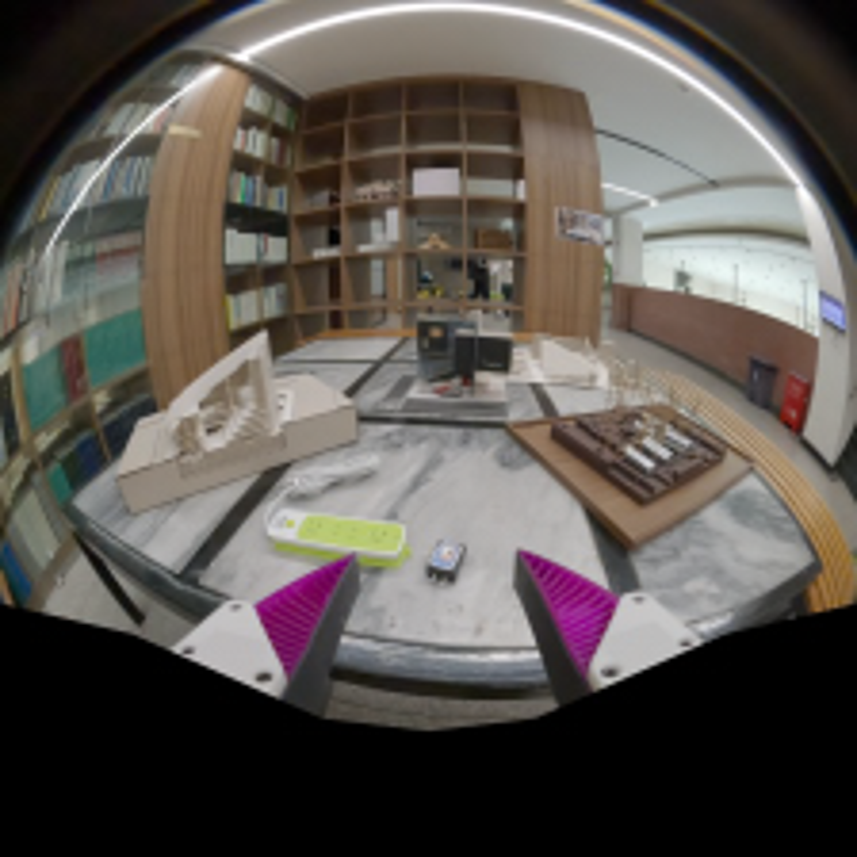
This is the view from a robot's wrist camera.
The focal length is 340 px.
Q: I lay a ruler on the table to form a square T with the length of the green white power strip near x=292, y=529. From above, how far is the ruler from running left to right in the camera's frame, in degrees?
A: Approximately 83 deg.
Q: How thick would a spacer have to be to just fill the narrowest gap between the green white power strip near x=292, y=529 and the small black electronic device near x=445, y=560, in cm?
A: Approximately 3 centimeters.
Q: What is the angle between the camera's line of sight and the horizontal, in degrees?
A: Approximately 25 deg.
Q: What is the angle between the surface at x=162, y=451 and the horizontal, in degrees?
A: Approximately 2 deg.
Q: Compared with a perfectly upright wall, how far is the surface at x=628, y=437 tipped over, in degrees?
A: Approximately 89 deg.
